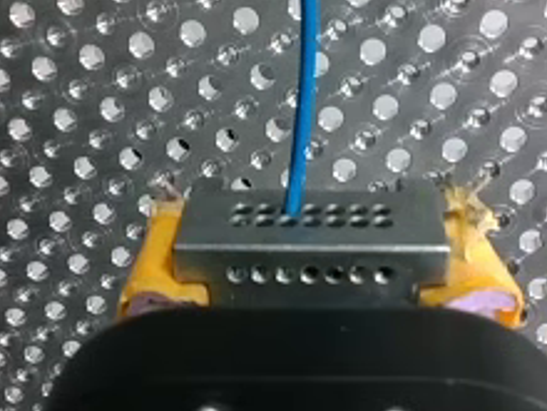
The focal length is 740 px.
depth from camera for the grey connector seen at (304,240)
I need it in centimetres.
approximately 11.7 cm

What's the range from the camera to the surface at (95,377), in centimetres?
approximately 8.3 cm

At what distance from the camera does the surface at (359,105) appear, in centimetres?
approximately 26.1 cm

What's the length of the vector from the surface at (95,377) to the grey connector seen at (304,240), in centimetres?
approximately 4.4 cm

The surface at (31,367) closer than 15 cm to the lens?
no

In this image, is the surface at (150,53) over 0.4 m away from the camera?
no

